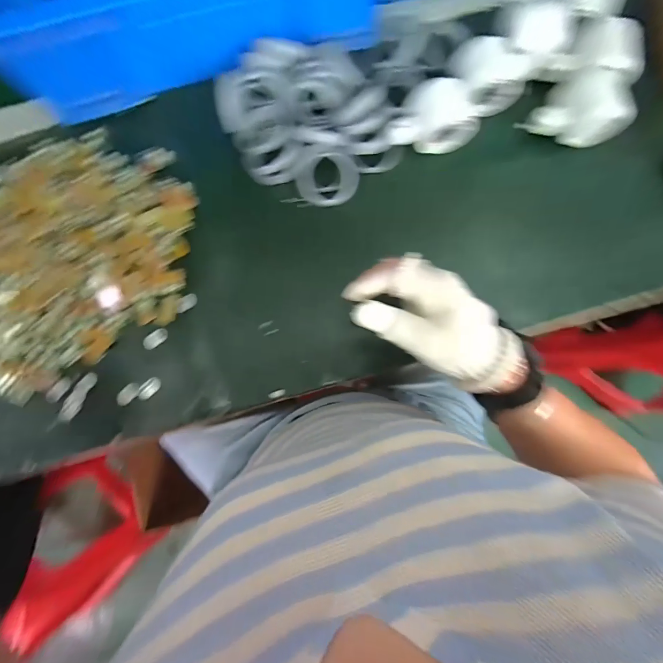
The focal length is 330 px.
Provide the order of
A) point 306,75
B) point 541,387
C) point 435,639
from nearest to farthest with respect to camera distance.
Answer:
point 435,639 → point 541,387 → point 306,75

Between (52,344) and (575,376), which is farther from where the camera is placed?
(575,376)

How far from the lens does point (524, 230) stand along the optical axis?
1.448 ft

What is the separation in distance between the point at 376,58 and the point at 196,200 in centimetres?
27.8

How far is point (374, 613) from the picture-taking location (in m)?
0.18

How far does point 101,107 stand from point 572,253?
59.4cm

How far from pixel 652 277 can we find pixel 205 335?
1.650ft

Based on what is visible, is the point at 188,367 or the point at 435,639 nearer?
the point at 435,639

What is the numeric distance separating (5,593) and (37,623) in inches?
5.09

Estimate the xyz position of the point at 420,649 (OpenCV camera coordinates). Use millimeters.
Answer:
(44, 157, 163)

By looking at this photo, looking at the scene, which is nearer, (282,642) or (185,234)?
(282,642)

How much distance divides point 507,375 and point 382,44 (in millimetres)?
415

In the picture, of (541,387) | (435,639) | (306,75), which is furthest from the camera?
(306,75)

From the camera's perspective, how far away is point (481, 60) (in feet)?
1.21

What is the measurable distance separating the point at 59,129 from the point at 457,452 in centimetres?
56.7

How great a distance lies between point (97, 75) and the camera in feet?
1.18

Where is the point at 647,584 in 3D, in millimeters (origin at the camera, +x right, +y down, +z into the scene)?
(152, 122, 160)

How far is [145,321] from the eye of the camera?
38.9 centimetres

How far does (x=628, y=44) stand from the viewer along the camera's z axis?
349 mm

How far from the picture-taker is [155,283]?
39.7 cm

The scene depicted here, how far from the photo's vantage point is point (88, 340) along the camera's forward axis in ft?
1.26

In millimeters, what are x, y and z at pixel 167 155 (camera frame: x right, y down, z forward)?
(-204, -219, 411)

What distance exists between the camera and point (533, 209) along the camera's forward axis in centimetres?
42.6
